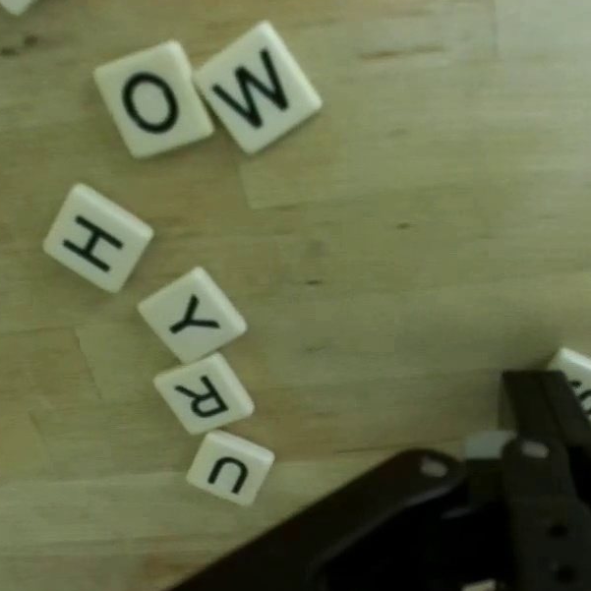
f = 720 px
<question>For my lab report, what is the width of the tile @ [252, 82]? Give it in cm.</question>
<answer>It's about 1.9 cm across.</answer>
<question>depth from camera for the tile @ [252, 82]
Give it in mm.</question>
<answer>About 140 mm from the camera.</answer>
